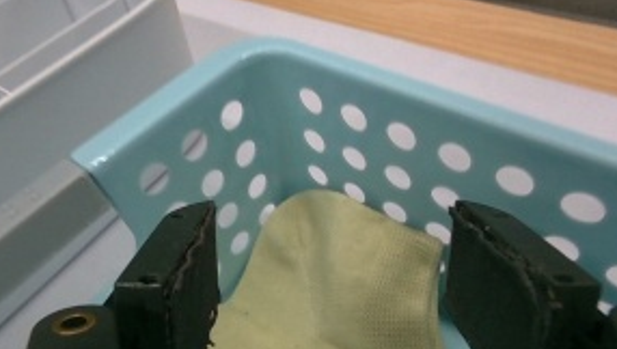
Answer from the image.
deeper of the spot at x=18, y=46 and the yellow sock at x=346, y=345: spot at x=18, y=46
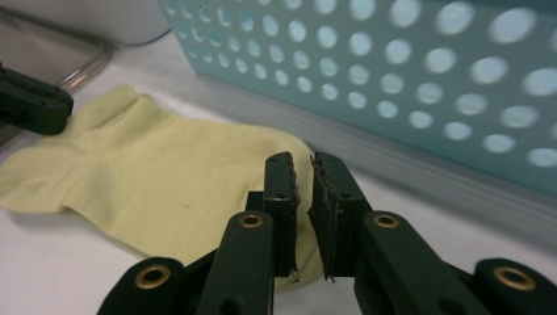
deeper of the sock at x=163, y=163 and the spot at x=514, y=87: sock at x=163, y=163
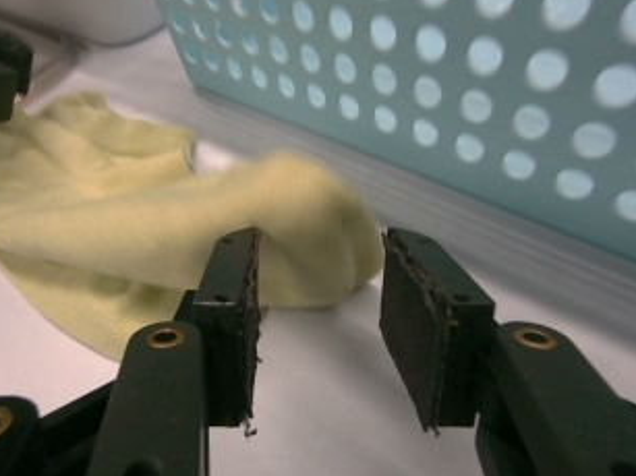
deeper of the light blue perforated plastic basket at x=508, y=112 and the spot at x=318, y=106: spot at x=318, y=106
